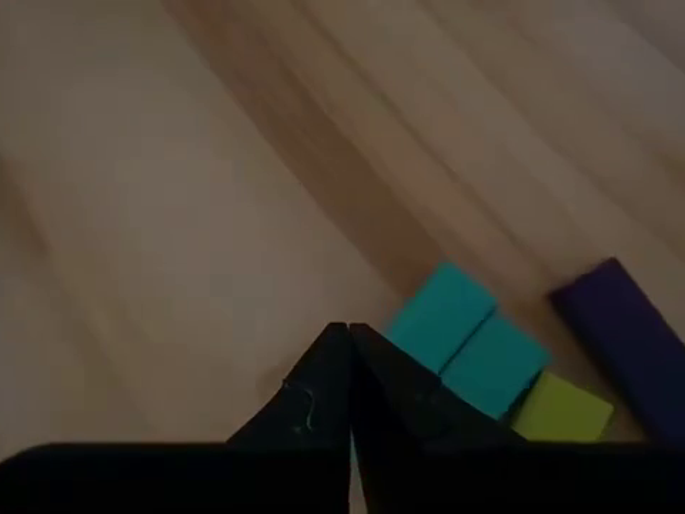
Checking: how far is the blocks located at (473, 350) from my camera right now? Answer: Approximately 6.3 in.
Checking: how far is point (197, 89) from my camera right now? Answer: Approximately 8.0 in.
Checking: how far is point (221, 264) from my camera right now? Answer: Approximately 7.4 in.
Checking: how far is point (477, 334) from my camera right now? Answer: Approximately 6.4 in.
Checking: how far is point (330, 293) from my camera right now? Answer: Approximately 7.2 in.
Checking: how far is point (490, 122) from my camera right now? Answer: Approximately 7.4 in.
